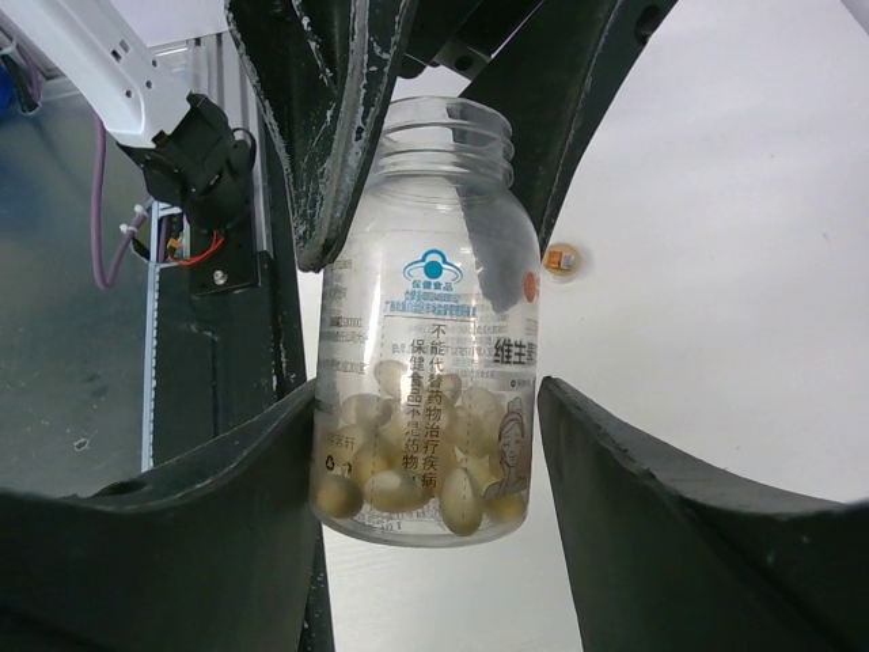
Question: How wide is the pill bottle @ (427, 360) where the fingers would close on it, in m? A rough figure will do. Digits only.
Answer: 0.05

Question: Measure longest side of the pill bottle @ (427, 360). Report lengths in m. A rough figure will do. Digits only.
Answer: 0.09

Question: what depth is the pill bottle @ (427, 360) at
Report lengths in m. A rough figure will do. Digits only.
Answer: 0.10

